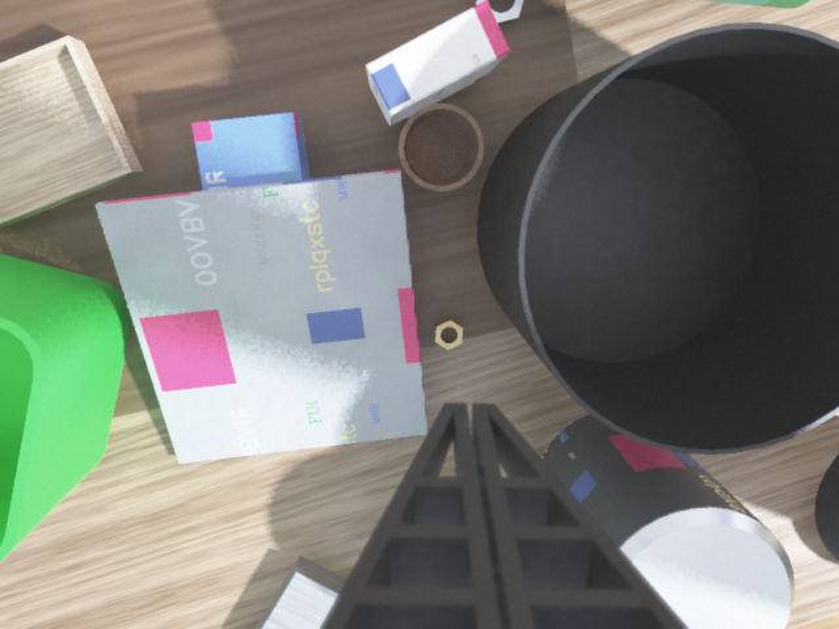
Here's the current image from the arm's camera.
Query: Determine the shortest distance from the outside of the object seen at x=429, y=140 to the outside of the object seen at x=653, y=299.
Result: Approximately 8 millimeters
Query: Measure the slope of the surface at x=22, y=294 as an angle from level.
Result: Approximately 90°
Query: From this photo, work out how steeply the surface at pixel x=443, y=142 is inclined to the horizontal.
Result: Approximately 0°
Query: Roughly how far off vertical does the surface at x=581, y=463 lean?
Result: Approximately 0°
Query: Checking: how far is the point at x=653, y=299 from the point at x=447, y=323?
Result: Approximately 101 millimeters
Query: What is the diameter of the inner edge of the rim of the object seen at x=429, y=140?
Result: Approximately 32 millimeters
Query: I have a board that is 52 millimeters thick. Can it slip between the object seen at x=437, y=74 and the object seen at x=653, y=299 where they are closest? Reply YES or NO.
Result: NO
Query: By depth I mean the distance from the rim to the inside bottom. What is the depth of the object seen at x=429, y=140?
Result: Approximately 24 millimeters
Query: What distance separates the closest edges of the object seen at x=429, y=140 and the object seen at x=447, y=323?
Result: Approximately 62 millimeters
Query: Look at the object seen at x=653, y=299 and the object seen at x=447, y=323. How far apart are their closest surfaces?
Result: Approximately 21 millimeters
